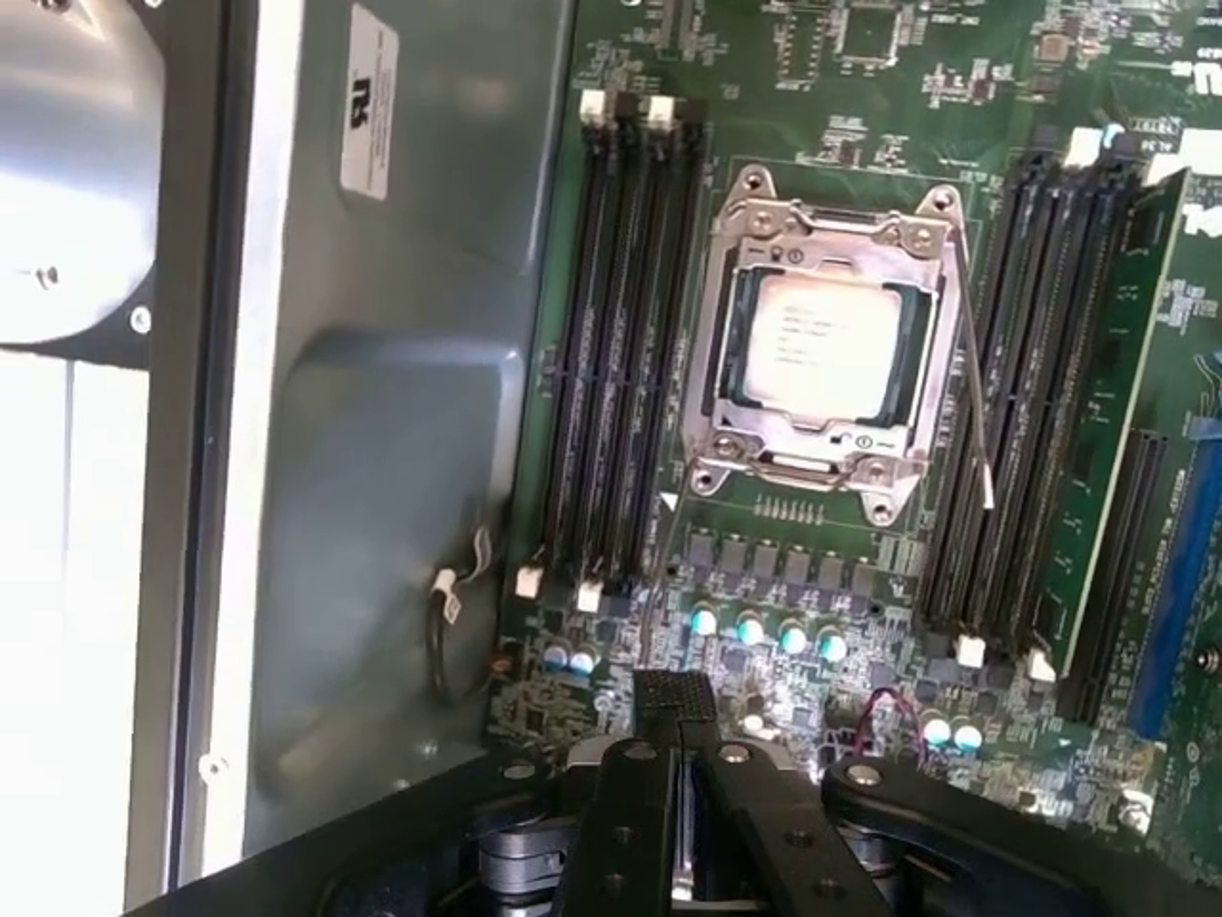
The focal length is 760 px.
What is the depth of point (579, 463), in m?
0.250
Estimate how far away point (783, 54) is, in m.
0.224
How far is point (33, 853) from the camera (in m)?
0.343
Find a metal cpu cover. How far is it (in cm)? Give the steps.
Position in the image: (829, 310)
Opposite edges: (801, 486), (847, 213)
Size in pixels = √((847 − 801)² + (486 − 213)²) = 277 px
Real size ≈ 8.2 cm
Distance from the camera = focal length × real size ÷ size in pixels = 760 × 8.2 ÷ 277 = 22.5 cm
